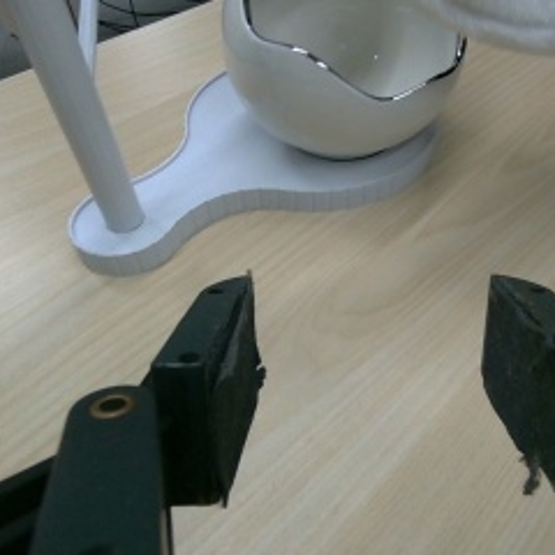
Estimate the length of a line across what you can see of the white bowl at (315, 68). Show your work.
True size ≈ 11.6 cm
Edge pixels: (232, 79), (454, 79)
Size in the image = 454 - 232 = 222 px
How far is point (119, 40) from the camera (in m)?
0.428
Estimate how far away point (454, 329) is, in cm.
24.0
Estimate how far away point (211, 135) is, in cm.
31.6
